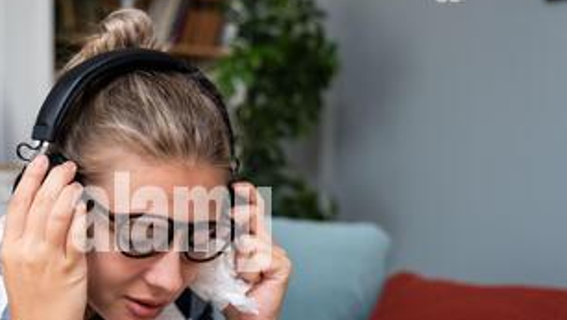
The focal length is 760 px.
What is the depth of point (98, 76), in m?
0.619
